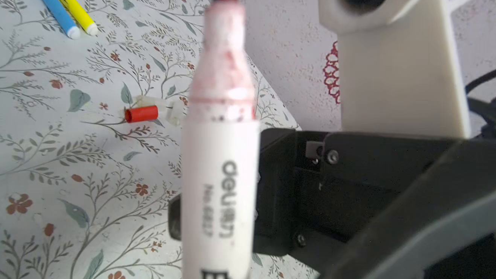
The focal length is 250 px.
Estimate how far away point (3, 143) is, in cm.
21.5
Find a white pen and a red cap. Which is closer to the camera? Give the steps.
White pen: pixel (219, 199), depth ≈ 4.9 cm
Red cap: pixel (141, 114), depth ≈ 30.3 cm
Comparison: 4.9 < 30.3
Closer to the camera: white pen
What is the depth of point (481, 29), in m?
0.426
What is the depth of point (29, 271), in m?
0.185
